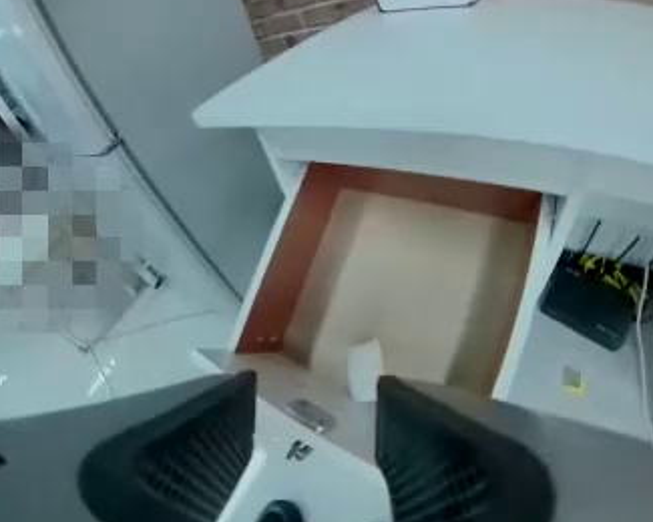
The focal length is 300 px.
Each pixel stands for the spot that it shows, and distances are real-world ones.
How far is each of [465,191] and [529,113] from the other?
0.199 m

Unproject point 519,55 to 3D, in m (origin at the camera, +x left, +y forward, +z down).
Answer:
(-0.175, 0.206, -0.179)

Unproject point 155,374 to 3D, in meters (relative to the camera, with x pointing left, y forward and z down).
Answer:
(0.607, 0.985, 0.420)

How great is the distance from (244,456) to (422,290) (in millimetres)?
318

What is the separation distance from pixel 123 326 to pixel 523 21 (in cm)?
151.9

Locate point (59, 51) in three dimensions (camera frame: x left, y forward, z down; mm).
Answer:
(475, 347, -356)

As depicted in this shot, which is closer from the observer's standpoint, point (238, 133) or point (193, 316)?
point (238, 133)

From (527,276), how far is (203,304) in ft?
3.607

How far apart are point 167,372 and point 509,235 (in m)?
1.100

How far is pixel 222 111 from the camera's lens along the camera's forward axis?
0.253 m

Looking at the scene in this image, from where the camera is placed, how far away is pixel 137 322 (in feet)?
3.710

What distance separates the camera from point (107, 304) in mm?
1222

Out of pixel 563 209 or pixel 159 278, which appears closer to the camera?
pixel 563 209

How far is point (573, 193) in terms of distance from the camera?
0.645 feet

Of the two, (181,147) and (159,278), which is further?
(159,278)

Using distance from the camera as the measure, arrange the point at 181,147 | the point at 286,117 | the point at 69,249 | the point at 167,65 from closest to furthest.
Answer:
the point at 286,117
the point at 167,65
the point at 181,147
the point at 69,249

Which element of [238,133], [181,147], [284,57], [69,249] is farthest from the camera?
[69,249]

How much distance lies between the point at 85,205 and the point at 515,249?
1274 millimetres

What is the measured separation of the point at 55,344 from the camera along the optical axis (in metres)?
1.131

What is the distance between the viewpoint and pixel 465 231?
0.373 metres

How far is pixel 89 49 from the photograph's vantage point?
39.1cm

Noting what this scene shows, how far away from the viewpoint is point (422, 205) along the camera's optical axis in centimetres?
40.5

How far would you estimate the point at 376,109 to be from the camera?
0.187 meters
